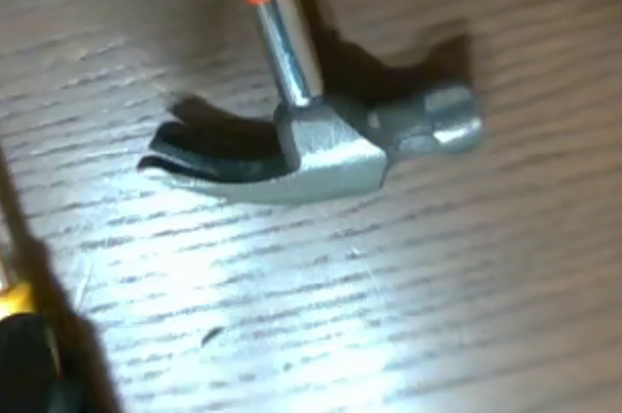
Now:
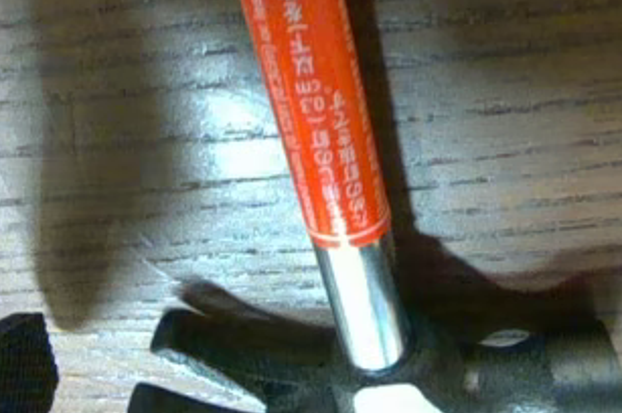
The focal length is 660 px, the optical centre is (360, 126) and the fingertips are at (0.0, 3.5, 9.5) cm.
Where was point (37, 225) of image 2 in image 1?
[68, 62]
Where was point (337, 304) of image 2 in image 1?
[272, 51]
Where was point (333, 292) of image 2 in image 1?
[268, 42]
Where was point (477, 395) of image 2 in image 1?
[378, 130]
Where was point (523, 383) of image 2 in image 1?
[408, 118]
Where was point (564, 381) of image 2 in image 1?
[433, 108]
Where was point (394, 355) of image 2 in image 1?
[318, 90]
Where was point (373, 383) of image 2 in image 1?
[305, 113]
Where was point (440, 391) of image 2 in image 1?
[350, 117]
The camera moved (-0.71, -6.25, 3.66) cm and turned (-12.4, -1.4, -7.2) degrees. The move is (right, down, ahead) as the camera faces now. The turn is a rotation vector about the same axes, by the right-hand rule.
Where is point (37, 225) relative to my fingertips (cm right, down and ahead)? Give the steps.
Match in image 1: (68, 62)
Lens distortion: small
With the camera's turn undone = (68, 62) rotated by (12.4, 1.4, 7.2) degrees = (92, -123)
Parallax in y = -123 − 225 = -348 px
Pixels from centre = -123 − 126 = -249 px
Depth = (focal length × move down − pixels from centre × move ahead) / parallax = (660 × (-6.25) − (-249) × 3.66) / (-348) = (-4125 − (-911.34)) / (-348) = -3213.66 / (-348) = 9.2 cm
Right of the camera = (x − centre x) × depth / focal length = (37 − 360) × 9.2 / 660 = -4.5 cm
Down from the camera = (y − centre y) × depth / focal length = (225 − 126) × 9.2 / 660 = 1.4 cm
From the fingertips = (right, down, depth) − fingertips = (-4.5, 1.4, 9.2) − (0.0, 3.5, 9.5) = (-4.5, -2.1, -0.3) cm
Between the fingers? no
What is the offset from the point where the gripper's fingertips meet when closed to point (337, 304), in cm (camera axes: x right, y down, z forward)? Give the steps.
Match in image 1: (272, 51)
Lens distortion: small
With the camera's turn undone = (272, 51) rotated by (12.4, 1.4, 7.2) degrees = (304, -109)
Parallax in y = -109 − 304 = -413 px
Pixels from centre = -109 − 126 = -235 px
Depth = (focal length × move down − pixels from centre × move ahead) / parallax = (660 × (-6.25) − (-235) × 3.66) / (-413) = (-4125 − (-860.1)) / (-413) = -3264.9 / (-413) = 7.9 cm
Right of the camera = (x − centre x) × depth / focal length = (337 − 360) × 7.9 / 660 = -0.3 cm
Down from the camera = (y − centre y) × depth / focal length = (304 − 126) × 7.9 / 660 = 2.1 cm
From the fingertips = (right, down, depth) − fingertips = (-0.3, 2.1, 7.9) − (0.0, 3.5, 9.5) = (-0.3, -1.4, -1.6) cm
Between the fingers? no
